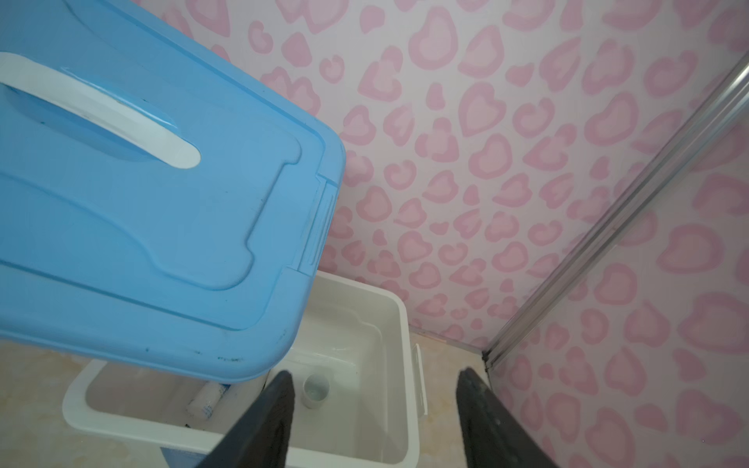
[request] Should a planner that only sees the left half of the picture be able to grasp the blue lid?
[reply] Yes
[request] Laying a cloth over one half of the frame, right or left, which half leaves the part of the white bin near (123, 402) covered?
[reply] Left
